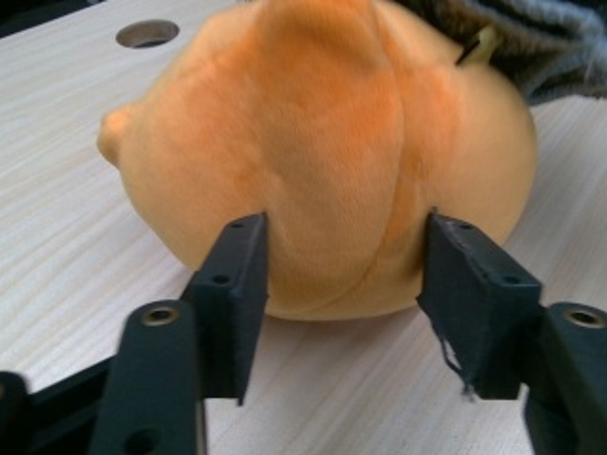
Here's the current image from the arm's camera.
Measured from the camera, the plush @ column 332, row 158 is 0.09 m away.
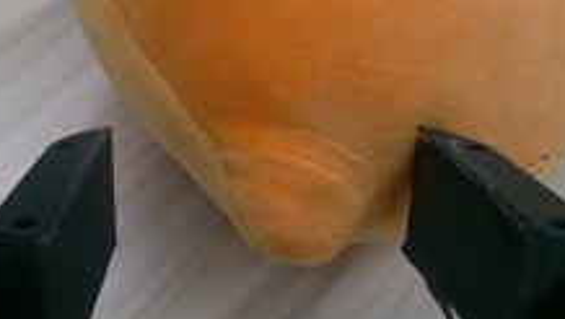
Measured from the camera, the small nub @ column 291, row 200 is 0.09 m away.
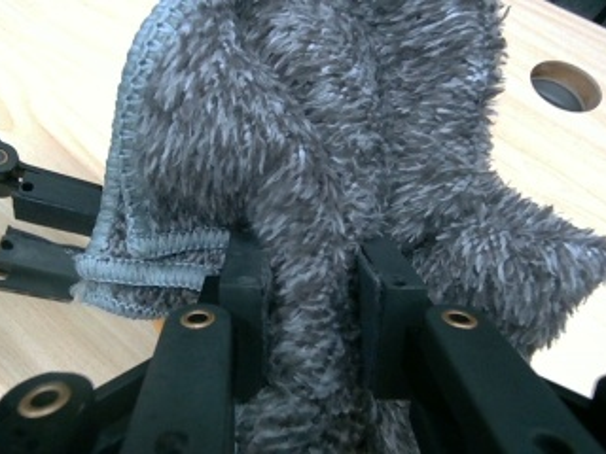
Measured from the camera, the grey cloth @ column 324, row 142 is 0.09 m away.
